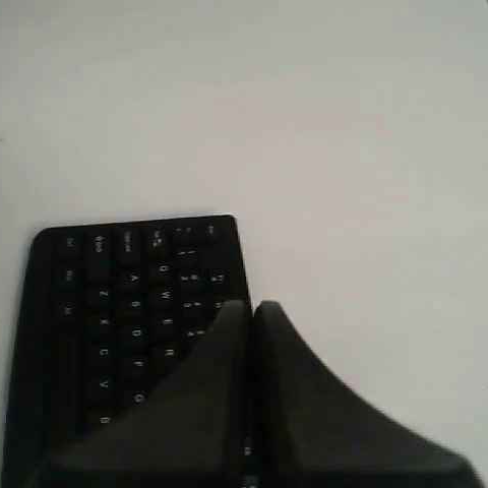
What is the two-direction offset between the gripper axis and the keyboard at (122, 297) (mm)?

Go 76 mm to the left and 78 mm down.

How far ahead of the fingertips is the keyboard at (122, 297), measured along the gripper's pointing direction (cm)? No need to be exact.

About 18 cm, forward only.

